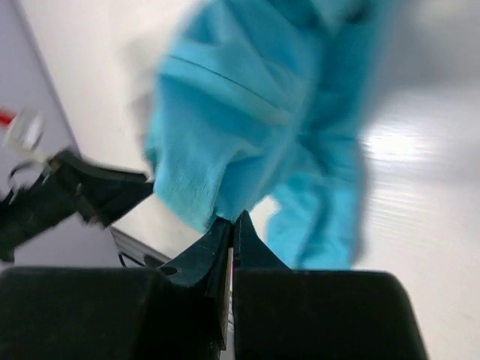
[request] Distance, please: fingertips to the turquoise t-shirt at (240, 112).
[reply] 53 millimetres.
